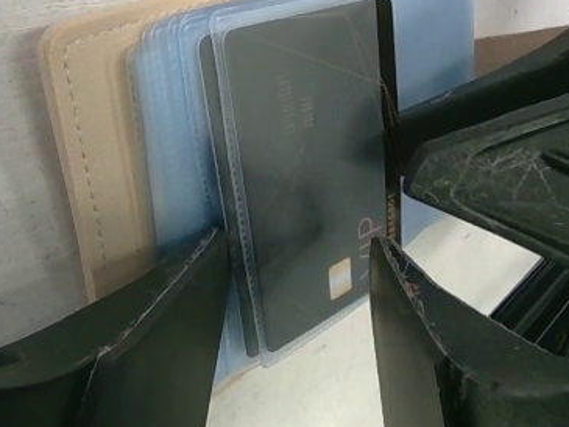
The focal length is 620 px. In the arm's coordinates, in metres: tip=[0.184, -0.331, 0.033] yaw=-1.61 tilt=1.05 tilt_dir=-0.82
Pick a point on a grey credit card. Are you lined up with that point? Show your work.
Grey credit card: at (306, 92)
Where the gripper would land, going straight down: (271, 240)
Error right in the image ≈ 0.009 m
Error up in the image ≈ 0.036 m
Image right, in the arm's axes = (cos(yaw), sin(yaw)) = (cos(-1.61), sin(-1.61)) = (-0.039, -0.999)
Image up, in the arm's axes = (-sin(yaw), cos(yaw)) = (0.999, -0.039)
Move = error right * image right + error up * image up = 0.009 * (-0.039, -0.999) + 0.036 * (0.999, -0.039) = (0.036, -0.010) m
New position = tip + move = (0.184, -0.331) + (0.036, -0.010) = (0.220, -0.341) m
Distance to move = sqrt(0.036^2 + (-0.010)^2) = 0.037 m
Lined up (within 0.02 m)? 0.037 >= 0.02, so no
